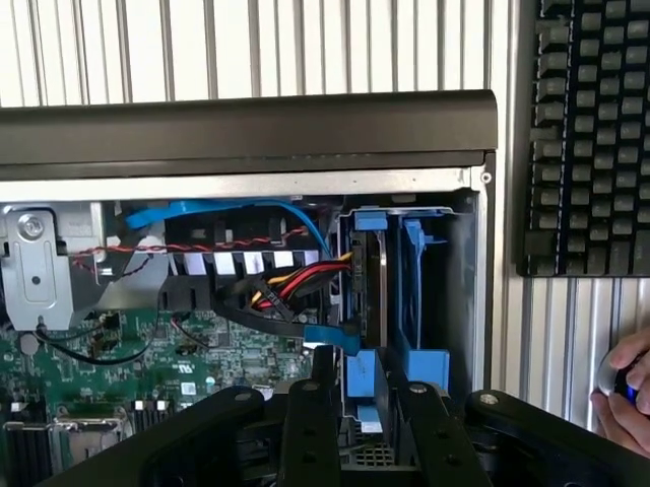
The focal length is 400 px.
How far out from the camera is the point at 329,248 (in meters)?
0.26

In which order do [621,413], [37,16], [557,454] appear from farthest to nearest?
[37,16]
[621,413]
[557,454]

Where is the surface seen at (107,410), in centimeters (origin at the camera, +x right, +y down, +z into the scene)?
(-20.7, 15.5, 37.6)

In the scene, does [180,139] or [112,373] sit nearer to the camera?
[180,139]

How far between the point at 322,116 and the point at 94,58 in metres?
0.29

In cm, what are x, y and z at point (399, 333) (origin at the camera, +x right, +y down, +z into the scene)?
(4.5, 5.1, 24.0)

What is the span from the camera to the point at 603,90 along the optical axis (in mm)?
308

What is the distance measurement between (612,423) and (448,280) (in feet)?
0.79

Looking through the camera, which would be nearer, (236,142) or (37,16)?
(236,142)

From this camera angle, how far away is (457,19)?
34.4 cm

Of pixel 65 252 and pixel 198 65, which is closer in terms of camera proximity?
pixel 65 252

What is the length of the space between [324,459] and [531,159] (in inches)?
12.96

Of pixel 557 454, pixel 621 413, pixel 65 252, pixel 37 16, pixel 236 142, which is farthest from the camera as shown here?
pixel 37 16

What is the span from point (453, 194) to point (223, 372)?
26.8 centimetres

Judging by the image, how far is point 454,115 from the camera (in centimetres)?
18.5

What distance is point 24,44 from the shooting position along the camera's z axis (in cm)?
36.2

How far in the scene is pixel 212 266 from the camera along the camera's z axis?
27.8 cm

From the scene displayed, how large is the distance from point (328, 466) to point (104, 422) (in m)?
0.39

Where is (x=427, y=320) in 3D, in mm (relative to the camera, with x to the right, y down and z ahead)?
(66, 47, 259)

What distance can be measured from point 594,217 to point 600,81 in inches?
4.18

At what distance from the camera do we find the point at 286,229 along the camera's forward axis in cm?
26.1

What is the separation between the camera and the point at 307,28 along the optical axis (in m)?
0.35

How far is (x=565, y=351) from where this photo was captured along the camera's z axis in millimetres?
371
